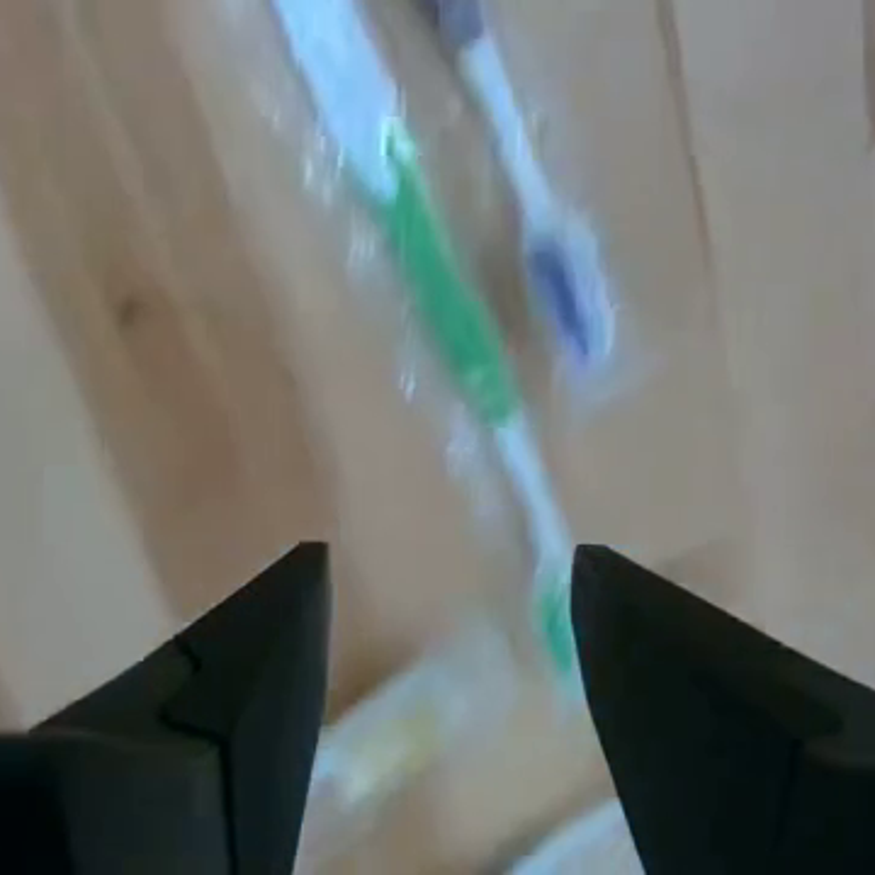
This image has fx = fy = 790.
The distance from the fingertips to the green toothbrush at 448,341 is 6 centimeters.
